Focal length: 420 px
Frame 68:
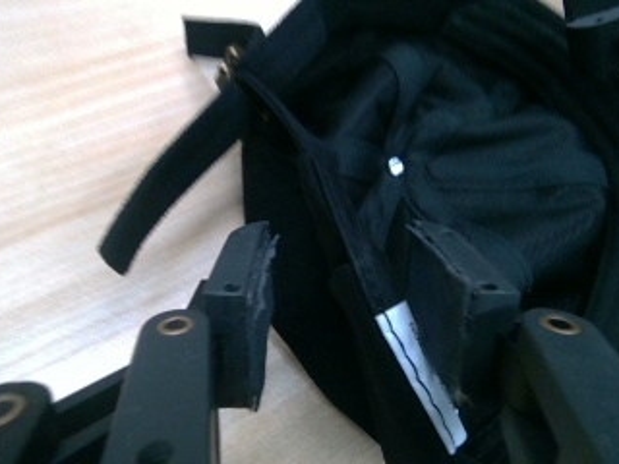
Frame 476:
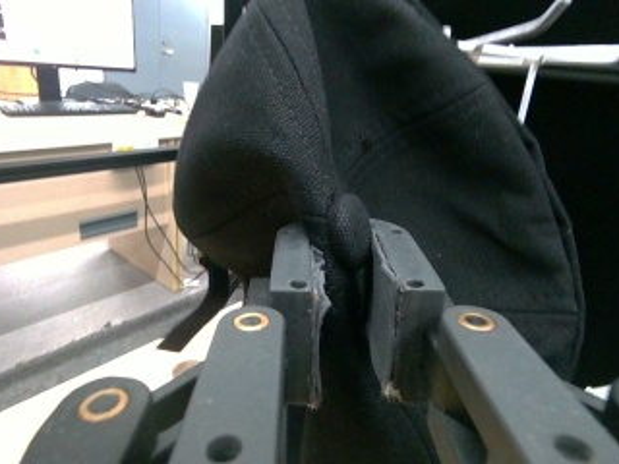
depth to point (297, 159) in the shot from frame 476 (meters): 0.114
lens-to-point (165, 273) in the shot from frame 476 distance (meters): 1.826
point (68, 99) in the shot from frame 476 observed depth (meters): 1.660
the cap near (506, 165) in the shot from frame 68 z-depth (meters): 0.167
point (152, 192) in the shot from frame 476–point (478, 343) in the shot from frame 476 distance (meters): 1.677
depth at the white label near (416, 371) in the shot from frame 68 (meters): 0.082
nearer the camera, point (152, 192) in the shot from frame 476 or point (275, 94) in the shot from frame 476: point (275, 94) in the shot from frame 476
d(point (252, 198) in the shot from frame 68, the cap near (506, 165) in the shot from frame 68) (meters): 0.100
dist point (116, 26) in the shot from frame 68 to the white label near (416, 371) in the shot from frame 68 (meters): 0.211
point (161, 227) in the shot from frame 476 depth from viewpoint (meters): 1.681
